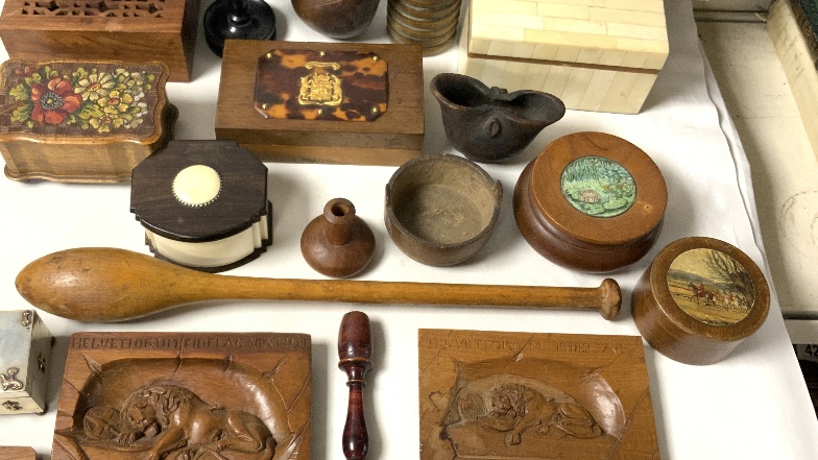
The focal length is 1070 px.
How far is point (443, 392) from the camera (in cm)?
90.1
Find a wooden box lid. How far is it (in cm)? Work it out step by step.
Pixel: (322, 98)
Edge pixels: (220, 92), (420, 104)
Span in the image = √((420 - 220)² + (104 - 92)²) = 200 px
True span ≈ 18.4 cm
Distance from the camera = focal length · true span / span in the image = 1070 · 18.4 / 200 = 98.4 cm
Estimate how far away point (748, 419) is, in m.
0.917
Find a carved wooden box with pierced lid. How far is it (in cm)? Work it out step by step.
Pixel: (103, 10)
Edge pixels: (3, 4), (197, 17)
Span in the image = √((197 - 3)² + (17 - 4)²) = 194 px
True span ≈ 18.3 cm
Distance from the camera = focal length · true span / span in the image = 1070 · 18.3 / 194 = 100.9 cm
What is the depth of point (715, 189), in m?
1.022
